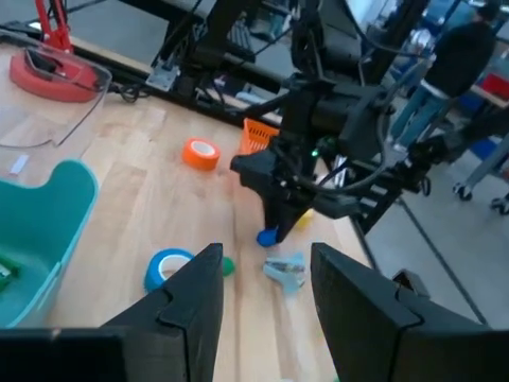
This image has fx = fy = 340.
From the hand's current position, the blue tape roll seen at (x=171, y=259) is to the left.
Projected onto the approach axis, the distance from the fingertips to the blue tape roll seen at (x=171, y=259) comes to 22.1 cm.
